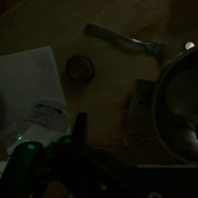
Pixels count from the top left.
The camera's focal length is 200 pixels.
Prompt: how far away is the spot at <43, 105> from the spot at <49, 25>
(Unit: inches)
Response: 6.5 inches

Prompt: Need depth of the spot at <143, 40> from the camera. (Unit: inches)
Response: 16.3 inches

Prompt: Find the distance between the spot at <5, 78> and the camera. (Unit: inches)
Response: 18.0 inches

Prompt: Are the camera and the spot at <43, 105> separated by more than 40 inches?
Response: no

